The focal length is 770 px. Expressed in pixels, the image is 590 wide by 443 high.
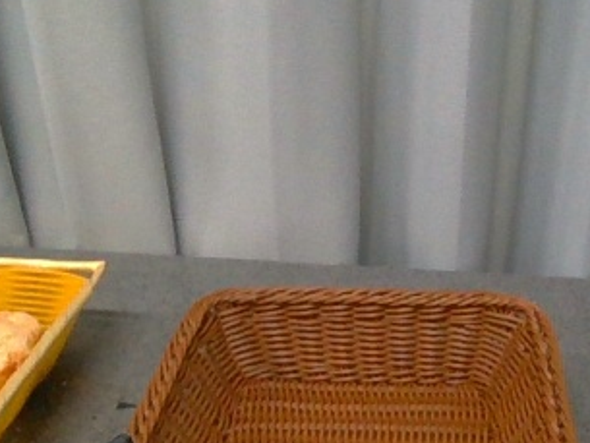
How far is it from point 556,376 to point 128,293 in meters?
0.385

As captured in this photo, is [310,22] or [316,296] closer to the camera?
[316,296]

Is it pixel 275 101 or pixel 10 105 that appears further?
pixel 10 105

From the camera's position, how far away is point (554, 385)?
0.431 meters

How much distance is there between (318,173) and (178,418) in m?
0.284

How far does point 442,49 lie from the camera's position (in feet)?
2.008

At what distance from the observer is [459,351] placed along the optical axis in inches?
20.42

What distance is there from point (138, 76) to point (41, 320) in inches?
8.37

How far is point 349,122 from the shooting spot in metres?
0.657

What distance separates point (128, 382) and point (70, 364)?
52 mm

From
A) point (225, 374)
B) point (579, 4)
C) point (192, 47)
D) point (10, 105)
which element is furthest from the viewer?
point (10, 105)

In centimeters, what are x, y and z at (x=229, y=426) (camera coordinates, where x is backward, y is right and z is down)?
(-49.5, -4.2, 13.2)

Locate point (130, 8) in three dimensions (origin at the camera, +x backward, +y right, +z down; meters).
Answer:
(-0.636, -0.127, -0.166)

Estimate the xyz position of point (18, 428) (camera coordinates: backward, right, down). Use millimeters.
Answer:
(-525, -184, 139)

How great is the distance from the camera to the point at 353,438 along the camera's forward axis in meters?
0.474

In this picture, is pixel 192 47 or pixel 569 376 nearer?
pixel 569 376

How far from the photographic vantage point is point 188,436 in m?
0.453

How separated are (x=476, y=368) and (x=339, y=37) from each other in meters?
0.281

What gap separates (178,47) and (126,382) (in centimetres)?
27.7

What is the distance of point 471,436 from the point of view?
47.0 cm

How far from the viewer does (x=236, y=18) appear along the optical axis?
621mm

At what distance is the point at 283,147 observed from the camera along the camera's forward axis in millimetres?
660

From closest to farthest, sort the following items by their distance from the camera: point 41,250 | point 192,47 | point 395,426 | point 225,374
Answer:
point 395,426, point 225,374, point 192,47, point 41,250
